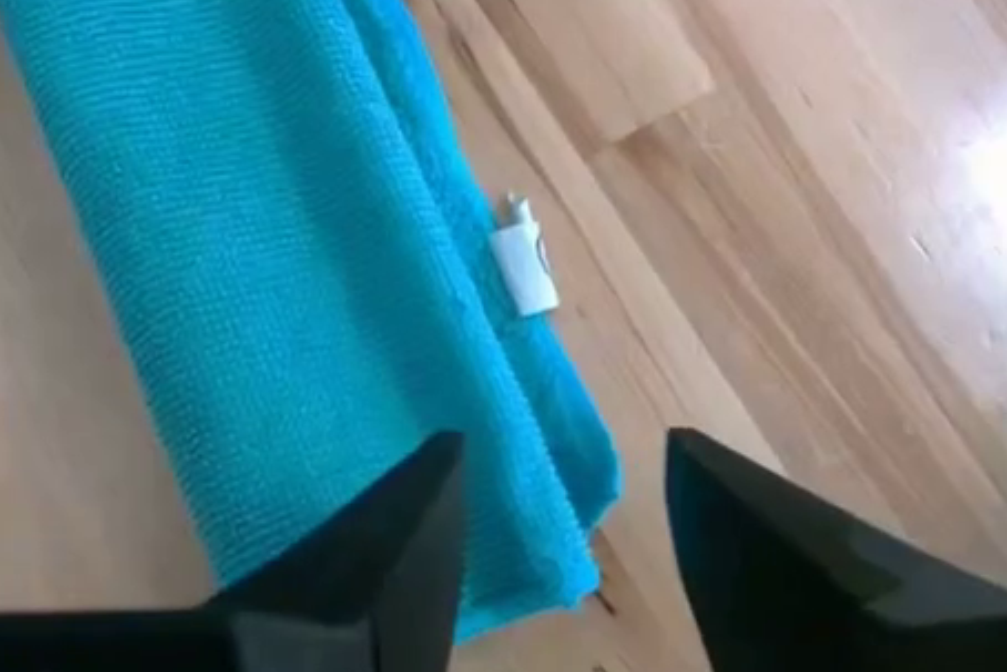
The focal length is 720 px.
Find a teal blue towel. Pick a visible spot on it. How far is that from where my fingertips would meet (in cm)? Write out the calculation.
Where the fingertips would meet: pixel (572, 462), depth ≈ 10.9 cm
Teal blue towel: pixel (229, 72), depth ≈ 14.2 cm
Forward = object depth - fingertip depth = 14.2 - 10.9 = 3.3 cm
Right of the fingertips ≈ -6.4 cm
Down from the fingertips ≈ -7.1 cm
Total distance = √(forward² + right² + down²) = √(3.3² + (-6.4)² + (-7.1)²) = 10.1 cm
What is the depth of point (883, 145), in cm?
19.0
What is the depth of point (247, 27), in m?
0.146
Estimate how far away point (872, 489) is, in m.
0.168
